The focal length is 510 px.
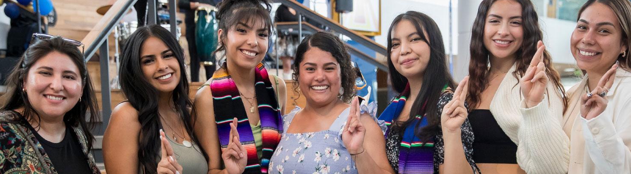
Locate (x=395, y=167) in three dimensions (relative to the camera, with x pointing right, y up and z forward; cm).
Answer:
(31, -32, 202)

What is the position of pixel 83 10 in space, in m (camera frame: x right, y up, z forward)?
(-3.27, 1.08, 7.22)

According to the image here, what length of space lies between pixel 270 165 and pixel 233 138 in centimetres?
24

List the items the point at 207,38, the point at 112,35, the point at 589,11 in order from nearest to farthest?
the point at 589,11 < the point at 207,38 < the point at 112,35

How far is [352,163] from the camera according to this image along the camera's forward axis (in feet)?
6.50

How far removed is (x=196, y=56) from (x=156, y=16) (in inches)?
71.1

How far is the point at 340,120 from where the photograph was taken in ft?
6.85

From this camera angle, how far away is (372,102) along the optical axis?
2.07 m

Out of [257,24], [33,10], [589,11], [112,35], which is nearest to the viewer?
[589,11]

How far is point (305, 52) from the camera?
219 cm

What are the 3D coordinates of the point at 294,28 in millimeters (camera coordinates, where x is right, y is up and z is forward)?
(-234, 651, 5739)

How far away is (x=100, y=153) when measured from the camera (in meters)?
3.13

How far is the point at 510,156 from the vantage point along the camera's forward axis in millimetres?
2054

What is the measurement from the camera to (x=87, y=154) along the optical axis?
1983mm

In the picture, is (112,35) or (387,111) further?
(112,35)

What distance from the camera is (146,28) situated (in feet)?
6.99

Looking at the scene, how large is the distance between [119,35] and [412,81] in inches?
207

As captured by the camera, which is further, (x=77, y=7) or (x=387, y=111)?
(x=77, y=7)

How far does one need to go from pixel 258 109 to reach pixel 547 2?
22.0ft

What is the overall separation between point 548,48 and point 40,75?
2.42 m

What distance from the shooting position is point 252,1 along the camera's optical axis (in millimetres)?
2381

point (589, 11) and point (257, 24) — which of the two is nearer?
point (589, 11)

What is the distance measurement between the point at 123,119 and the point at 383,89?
4339mm
